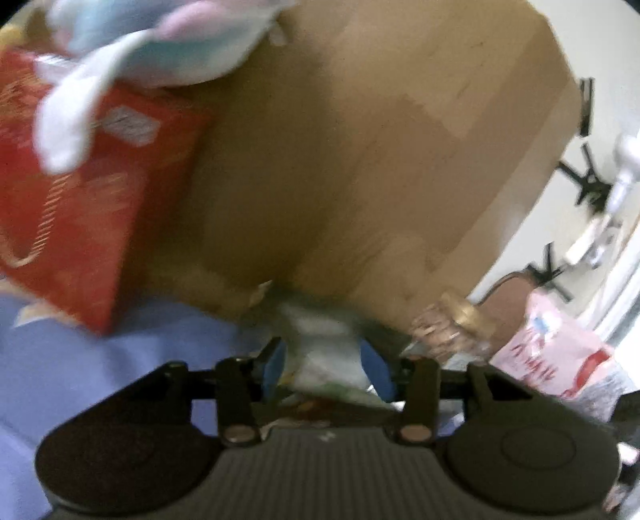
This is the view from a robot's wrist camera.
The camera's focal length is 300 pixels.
> what is distance of the point at [474, 336] to the camera
(Unit: millimetres) A rough figure will do. Reply in plain English.
That's 336 millimetres.
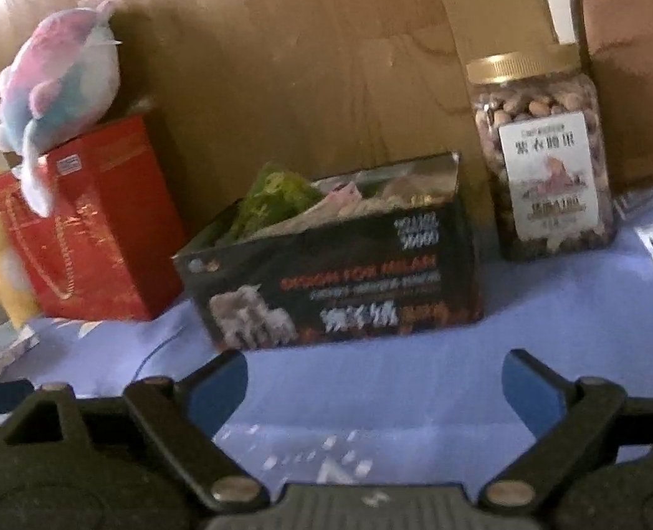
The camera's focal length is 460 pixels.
> what is distance of the point at [650, 350] to the camera
(Unit: millimetres) A rough figure will do. Reply in plain English.
That's 194 millimetres.
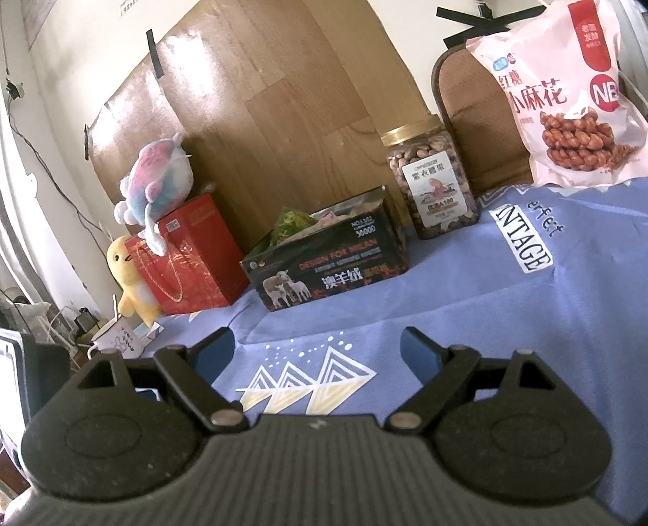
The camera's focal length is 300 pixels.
> what is distance of the point at [245, 197] to the camera
(Unit: millimetres) A rough figure will do. Reply in plain English.
That's 559 millimetres.
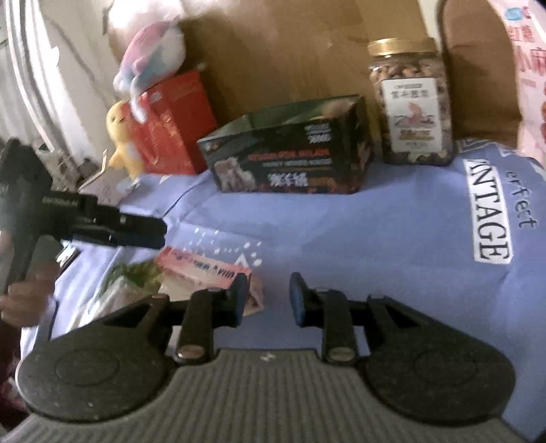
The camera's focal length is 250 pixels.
> what is distance of the point at [241, 261] to the camera
(Unit: millimetres) A rough figure will do. Reply in plain English.
That's 220 millimetres.
